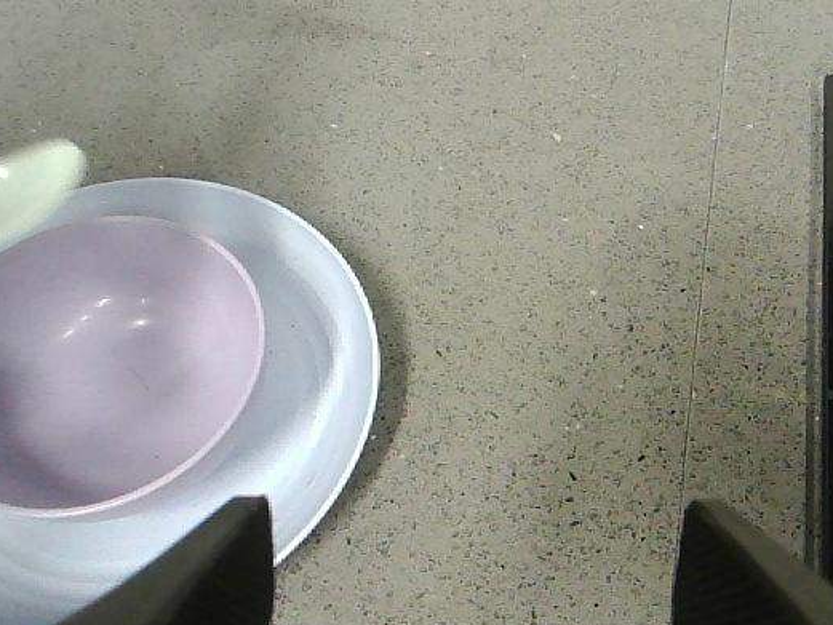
Measured against the claw, the bowl at (117, 326) lies left.
The forward offset of the plate from the gripper's fingertips along the gripper's axis is 20.1 cm.
Ignoring sideways offset, the bowl at (117, 326) is ahead of the fingertips along the approach axis by 24.7 cm.
The side offset from the fingertips to the plate works out to 8.0 cm to the left.
